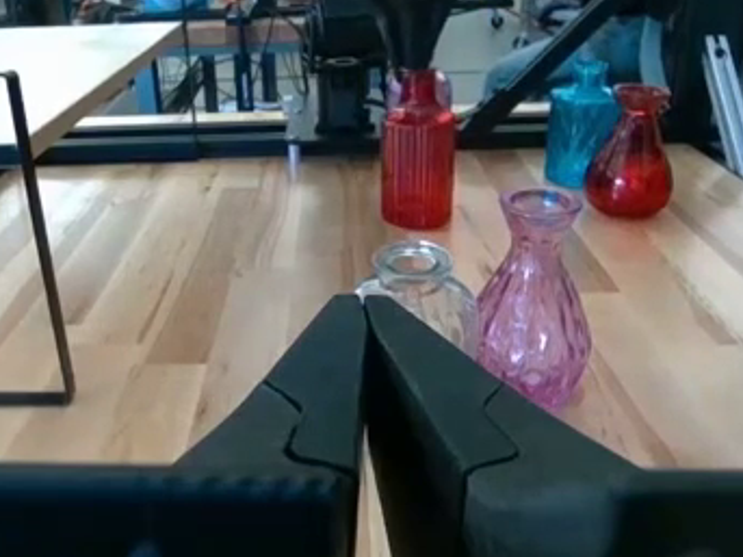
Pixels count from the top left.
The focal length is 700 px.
Would you say the pink vase at x=533, y=330 is less than 46 centimetres from the gripper's fingertips? (yes/no)
Yes.
